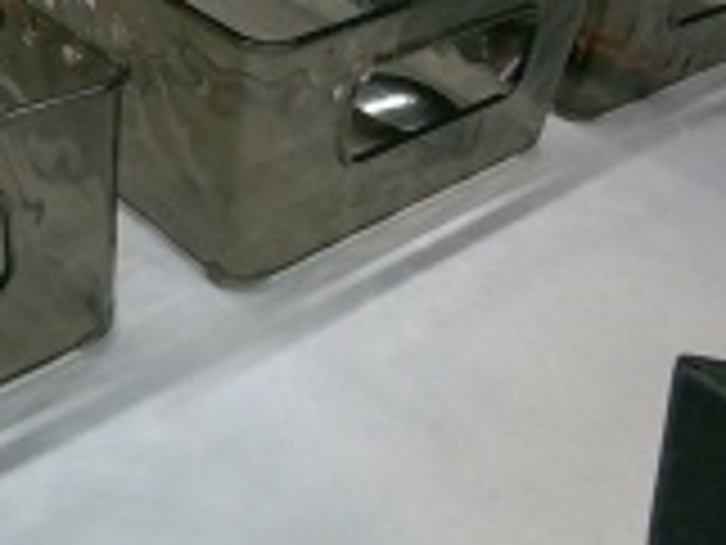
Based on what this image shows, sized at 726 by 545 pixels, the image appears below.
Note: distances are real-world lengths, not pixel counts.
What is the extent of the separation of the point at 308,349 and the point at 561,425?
2.70 inches

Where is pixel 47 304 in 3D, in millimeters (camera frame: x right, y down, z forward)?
(-77, 8, 230)

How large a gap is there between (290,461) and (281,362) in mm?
35

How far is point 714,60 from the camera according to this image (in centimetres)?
43.8

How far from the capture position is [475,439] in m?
0.252

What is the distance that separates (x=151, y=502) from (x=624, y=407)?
0.130 m

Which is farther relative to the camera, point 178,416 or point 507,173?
point 507,173

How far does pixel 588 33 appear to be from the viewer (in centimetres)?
37.5

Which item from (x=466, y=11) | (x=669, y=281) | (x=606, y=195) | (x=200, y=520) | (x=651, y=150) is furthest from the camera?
(x=651, y=150)

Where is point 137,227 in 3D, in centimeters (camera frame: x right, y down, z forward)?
(-7.0, -1.4, 29.5)

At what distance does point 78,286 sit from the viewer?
236 mm

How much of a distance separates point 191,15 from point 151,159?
0.174 ft

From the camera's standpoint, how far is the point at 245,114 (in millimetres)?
243

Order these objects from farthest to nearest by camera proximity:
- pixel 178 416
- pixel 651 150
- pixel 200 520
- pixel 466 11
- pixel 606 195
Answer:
1. pixel 651 150
2. pixel 606 195
3. pixel 466 11
4. pixel 178 416
5. pixel 200 520

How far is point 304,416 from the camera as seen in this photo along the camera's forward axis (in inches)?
9.72

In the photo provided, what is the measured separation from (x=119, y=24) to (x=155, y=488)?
126 millimetres

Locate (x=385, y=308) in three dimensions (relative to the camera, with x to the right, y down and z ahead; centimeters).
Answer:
(0.5, 1.1, 28.7)

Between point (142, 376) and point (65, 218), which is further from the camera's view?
point (142, 376)

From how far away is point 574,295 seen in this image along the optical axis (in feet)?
1.007

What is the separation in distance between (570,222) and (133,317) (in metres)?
0.152

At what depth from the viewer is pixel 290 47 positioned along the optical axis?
0.779 feet

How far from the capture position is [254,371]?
0.256 meters

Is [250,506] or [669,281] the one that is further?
[669,281]
